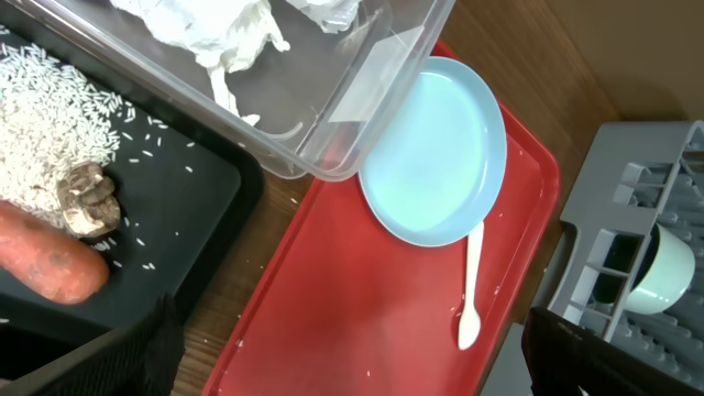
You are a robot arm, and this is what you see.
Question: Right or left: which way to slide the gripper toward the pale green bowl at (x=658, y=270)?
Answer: To grasp the pale green bowl at (x=658, y=270), the jaws have to slide right.

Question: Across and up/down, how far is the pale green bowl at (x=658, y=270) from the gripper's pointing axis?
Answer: The alignment correction needed for the pale green bowl at (x=658, y=270) in the gripper frame is 12.9 in to the right and 6.4 in down.

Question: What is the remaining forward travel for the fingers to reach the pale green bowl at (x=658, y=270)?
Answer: Ignoring sideways offset, the pale green bowl at (x=658, y=270) is ahead of the fingertips along the tool axis by 9.3 in.

